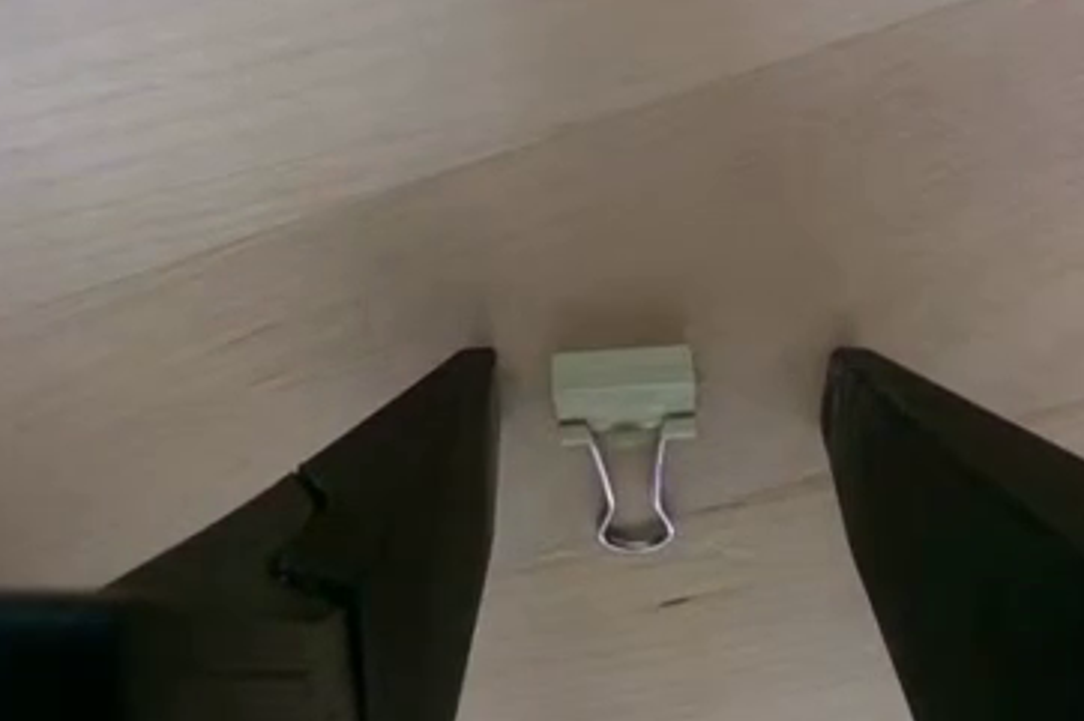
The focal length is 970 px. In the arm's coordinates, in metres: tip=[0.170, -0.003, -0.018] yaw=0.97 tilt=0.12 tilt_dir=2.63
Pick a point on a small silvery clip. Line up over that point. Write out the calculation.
Small silvery clip: at (621, 390)
Where the gripper would land: (636, 391)
Error right in the image: about -0.003 m
Error up in the image: about 0.002 m
Image right, in the arm's axes = (cos(yaw), sin(yaw)) = (cos(0.97), sin(0.97)) = (0.565, 0.825)
Image up, in the arm's axes = (-sin(yaw), cos(yaw)) = (-0.825, 0.565)
Move = error right * image right + error up * image up = -0.003 * (0.565, 0.825) + 0.002 * (-0.825, 0.565) = (-0.003, -0.001) m
Goal = tip + move = (0.170, -0.003) + (-0.003, -0.001) = (0.167, -0.004) m
Distance to move = sqrt((-0.003)^2 + (-0.001)^2) = 0.003 m
Lined up to begin with (within 0.02 m)? 0.003 < 0.02, so yes
